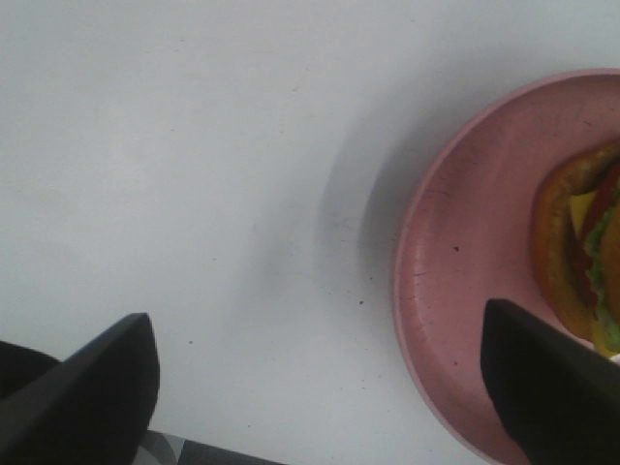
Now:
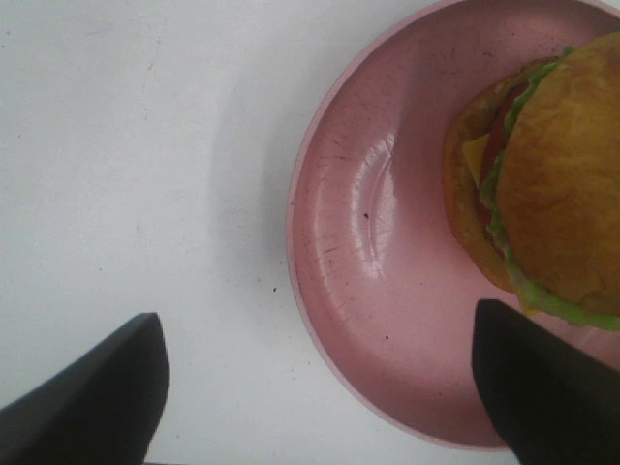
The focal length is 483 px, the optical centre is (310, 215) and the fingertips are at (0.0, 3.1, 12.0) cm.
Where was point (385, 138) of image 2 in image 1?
[486, 181]
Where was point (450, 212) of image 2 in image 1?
[539, 256]
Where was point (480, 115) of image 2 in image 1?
[582, 175]
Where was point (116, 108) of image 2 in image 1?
[259, 119]
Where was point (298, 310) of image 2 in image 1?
[393, 324]
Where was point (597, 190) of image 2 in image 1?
out of view
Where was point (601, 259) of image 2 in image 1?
out of view
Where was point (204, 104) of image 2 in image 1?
[334, 127]
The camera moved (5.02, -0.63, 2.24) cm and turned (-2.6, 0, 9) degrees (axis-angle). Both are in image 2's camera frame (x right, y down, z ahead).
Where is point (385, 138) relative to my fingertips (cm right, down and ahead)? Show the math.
Same point in image 1: (486, 181)
Lens distortion: small
Corrected for the turn = (486, 181) rotated by (2.6, 0, -9) degrees = (478, 132)
Parallax in x = 478 - 385 = 93 px
Pixels from centre = 478 - 310 = 168 px
Depth = (focal length * move right - pixels from centre * move ahead) / parallax = (483 * 5.02 - 168 * 2.24) / 93 = (2424.66 - 376.32) / 93 = 2048.34 / 93 = 22.0 cm
Right of the camera = (x - centre x) * depth / focal length = (385 - 310) * 22.0 / 483 = 3.4 cm
Down from the camera = (y - centre y) * depth / focal length = (138 - 215) * 22.0 / 483 = -3.5 cm
Offset = (right, down, depth) - fingertips = (3.4, -3.5, 22.0) - (0.0, 3.1, 12.0) = (3.4, -6.6, 10.0) cm
Is that point where the fingertips would close? no
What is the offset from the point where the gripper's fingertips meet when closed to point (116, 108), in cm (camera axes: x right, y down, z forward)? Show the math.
Same point in image 1: (259, 119)
Lens distortion: small
Corrected for the turn = (259, 119) rotated by (2.6, 0, -9) degrees = (242, 105)
Parallax in x = 242 - 116 = 126 px
Pixels from centre = 242 - 310 = -68 px
Depth = (focal length * move right - pixels from centre * move ahead) / parallax = (483 * 5.02 - (-68) * 2.24) / 126 = (2424.66 - (-152.32)) / 126 = 2576.98 / 126 = 20.5 cm
Right of the camera = (x - centre x) * depth / focal length = (116 - 310) * 20.5 / 483 = -8.2 cm
Down from the camera = (y - centre y) * depth / focal length = (108 - 215) * 20.5 / 483 = -4.5 cm
Offset = (right, down, depth) - fingertips = (-8.2, -4.5, 20.5) - (0.0, 3.1, 12.0) = (-8.2, -7.6, 8.5) cm
Is that point where the fingertips would close? no
